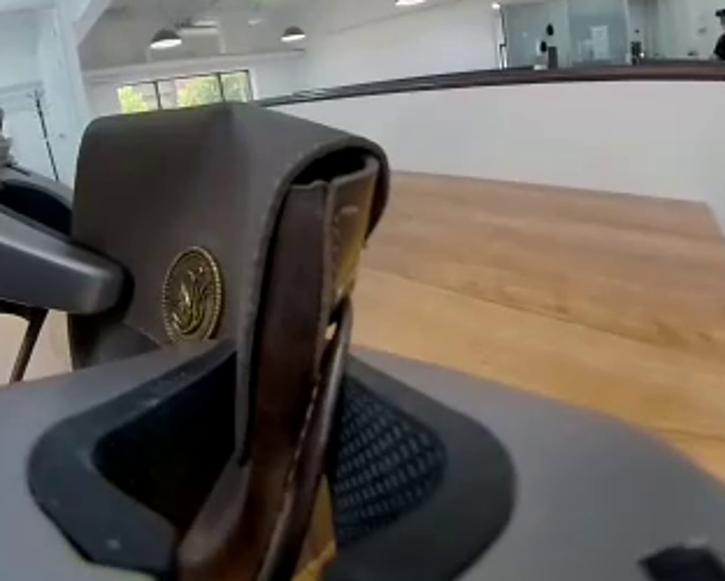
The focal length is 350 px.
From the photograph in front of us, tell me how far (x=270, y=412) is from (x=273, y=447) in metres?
0.013

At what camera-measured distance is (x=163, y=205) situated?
0.371 feet

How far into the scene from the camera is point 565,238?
55.7cm

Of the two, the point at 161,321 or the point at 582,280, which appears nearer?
the point at 161,321

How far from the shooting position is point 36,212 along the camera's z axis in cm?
14.2

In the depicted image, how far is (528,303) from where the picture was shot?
439mm

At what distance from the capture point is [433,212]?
2.275ft

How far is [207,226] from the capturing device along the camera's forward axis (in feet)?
0.357

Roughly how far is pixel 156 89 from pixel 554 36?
752.2 cm

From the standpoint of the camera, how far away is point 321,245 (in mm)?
91

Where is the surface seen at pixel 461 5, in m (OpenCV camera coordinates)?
(2.062, -4.862, 4.947)

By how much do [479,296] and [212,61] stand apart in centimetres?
628.7

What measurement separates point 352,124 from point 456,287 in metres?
0.723

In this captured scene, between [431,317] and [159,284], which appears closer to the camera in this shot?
[159,284]

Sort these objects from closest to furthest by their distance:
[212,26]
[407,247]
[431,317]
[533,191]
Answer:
1. [431,317]
2. [407,247]
3. [533,191]
4. [212,26]

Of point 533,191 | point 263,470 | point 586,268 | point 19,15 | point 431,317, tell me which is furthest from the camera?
point 19,15

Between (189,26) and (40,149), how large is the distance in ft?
10.605

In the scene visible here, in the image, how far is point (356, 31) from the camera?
18.661 feet

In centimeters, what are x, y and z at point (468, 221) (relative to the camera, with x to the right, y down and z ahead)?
(19.7, -11.8, 64.6)

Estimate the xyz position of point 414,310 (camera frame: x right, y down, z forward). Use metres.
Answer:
(0.063, 0.025, 0.449)

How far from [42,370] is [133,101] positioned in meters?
5.894

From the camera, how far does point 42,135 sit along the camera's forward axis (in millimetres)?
3115
